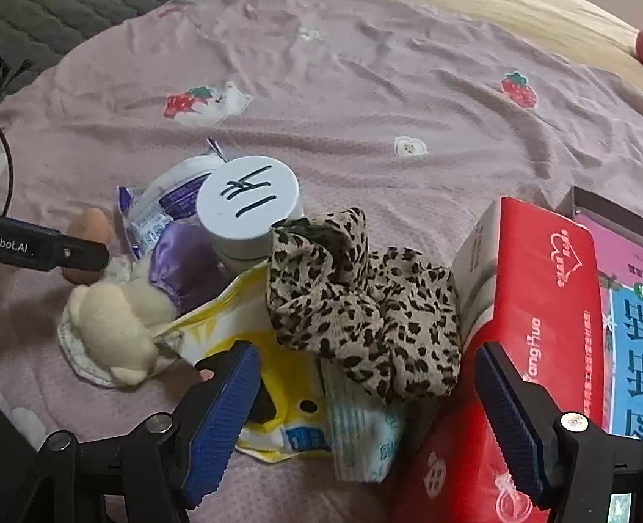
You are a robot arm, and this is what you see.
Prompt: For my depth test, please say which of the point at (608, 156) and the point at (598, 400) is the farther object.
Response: point at (608, 156)

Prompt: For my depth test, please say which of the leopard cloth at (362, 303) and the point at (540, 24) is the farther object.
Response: point at (540, 24)

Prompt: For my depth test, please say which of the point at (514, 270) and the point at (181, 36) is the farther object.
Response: point at (181, 36)

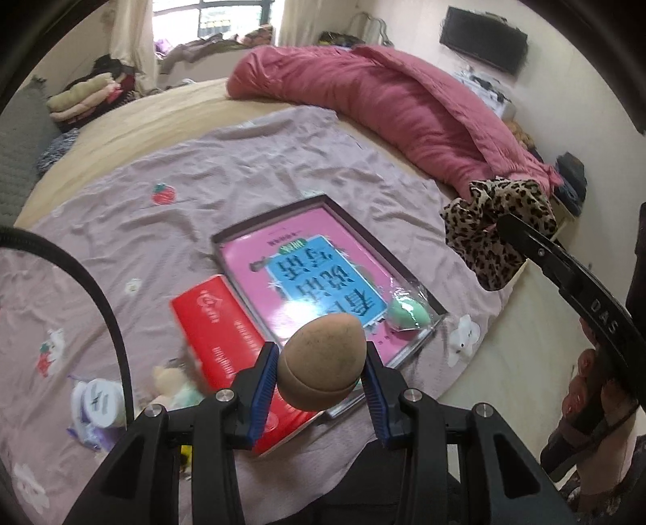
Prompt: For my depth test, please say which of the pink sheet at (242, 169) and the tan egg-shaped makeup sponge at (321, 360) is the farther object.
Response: pink sheet

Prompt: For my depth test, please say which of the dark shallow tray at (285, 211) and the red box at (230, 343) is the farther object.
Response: dark shallow tray

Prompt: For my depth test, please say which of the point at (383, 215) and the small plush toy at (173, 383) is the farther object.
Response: point at (383, 215)

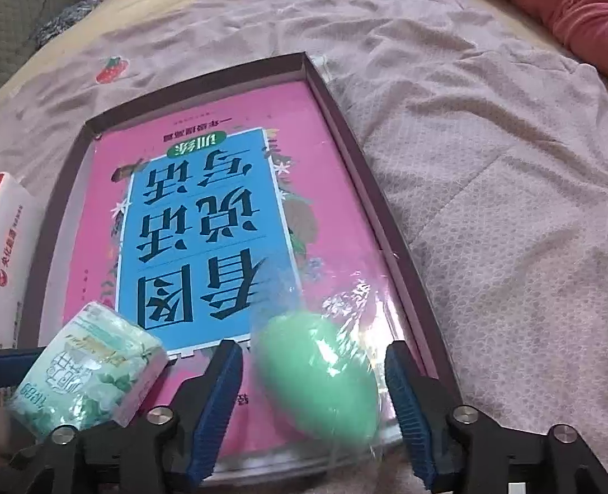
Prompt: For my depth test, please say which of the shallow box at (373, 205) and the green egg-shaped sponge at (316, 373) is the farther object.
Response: shallow box

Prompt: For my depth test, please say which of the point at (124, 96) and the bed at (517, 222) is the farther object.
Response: point at (124, 96)

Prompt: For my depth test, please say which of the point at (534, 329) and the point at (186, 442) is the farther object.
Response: point at (534, 329)

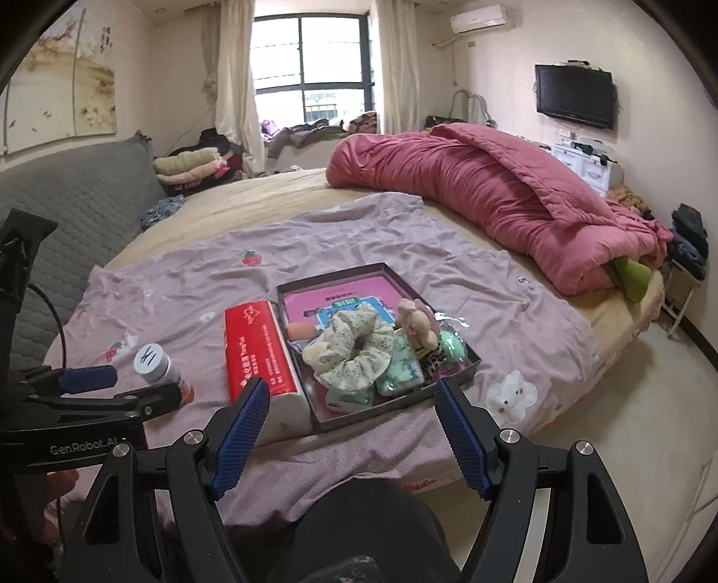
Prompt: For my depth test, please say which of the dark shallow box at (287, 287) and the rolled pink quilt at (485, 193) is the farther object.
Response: rolled pink quilt

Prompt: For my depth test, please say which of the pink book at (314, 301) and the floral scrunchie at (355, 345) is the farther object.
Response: pink book

